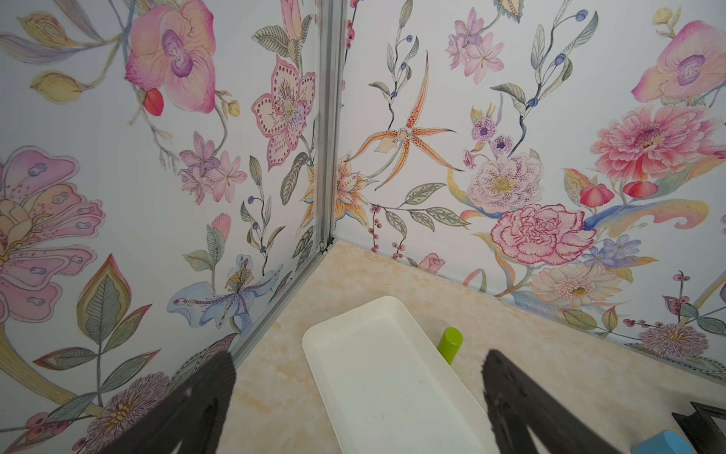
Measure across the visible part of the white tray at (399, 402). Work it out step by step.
Physical size ≈ 18.7 cm
Edges: (329, 417), (452, 370)
Size in pixels = √((452 - 329)² + (417 - 370)²) = 132 px
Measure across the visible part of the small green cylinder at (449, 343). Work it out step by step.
Physical size ≈ 4.8 cm
Edges: (443, 357), (457, 329)
Size in pixels = √((457 - 443)² + (357 - 329)²) = 31 px
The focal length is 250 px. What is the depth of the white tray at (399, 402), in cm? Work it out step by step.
Distance = focal length · physical size / size in pixels = 250 · 18.7 / 132 = 35.4 cm
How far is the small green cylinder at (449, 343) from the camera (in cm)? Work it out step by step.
Distance = focal length · physical size / size in pixels = 250 · 4.8 / 31 = 38.7 cm
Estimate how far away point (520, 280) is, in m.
0.543
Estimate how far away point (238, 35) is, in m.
0.297
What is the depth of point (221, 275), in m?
0.386
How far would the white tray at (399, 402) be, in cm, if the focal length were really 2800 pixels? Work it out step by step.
Distance = focal length · physical size / size in pixels = 2800 · 18.7 / 132 = 396.7 cm
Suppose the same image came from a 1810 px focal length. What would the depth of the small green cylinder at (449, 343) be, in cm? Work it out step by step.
Distance = focal length · physical size / size in pixels = 1810 · 4.8 / 31 = 280.3 cm
